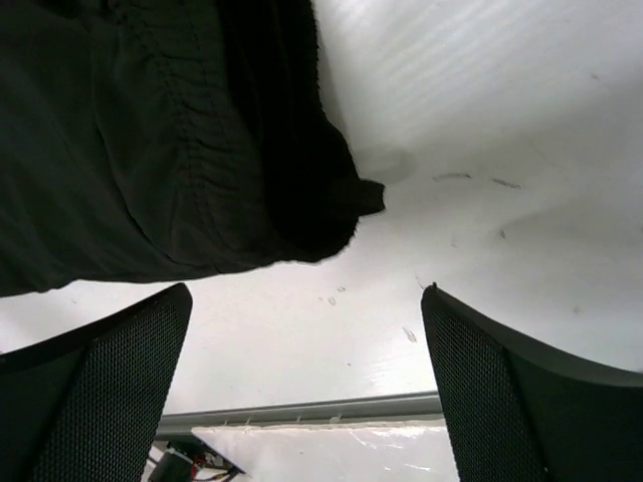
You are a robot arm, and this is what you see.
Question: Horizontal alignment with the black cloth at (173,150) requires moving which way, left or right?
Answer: left

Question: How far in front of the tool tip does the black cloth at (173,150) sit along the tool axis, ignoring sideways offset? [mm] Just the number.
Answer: 49

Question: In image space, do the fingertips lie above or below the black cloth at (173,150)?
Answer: below

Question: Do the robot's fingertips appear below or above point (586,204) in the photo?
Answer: below

